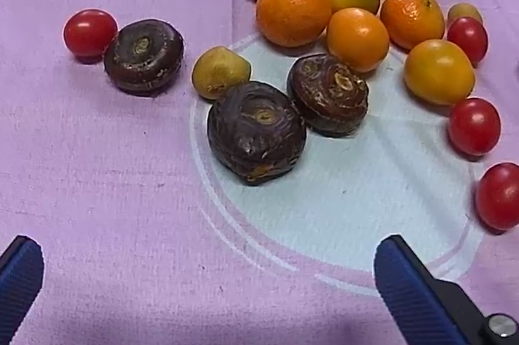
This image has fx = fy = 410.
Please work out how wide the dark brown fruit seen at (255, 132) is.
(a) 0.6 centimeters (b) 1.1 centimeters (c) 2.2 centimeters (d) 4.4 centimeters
(d)
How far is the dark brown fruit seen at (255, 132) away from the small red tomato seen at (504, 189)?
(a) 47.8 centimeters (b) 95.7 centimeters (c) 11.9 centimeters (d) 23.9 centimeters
(c)
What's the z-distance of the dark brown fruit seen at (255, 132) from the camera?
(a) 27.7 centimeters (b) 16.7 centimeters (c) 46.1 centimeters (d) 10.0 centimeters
(b)
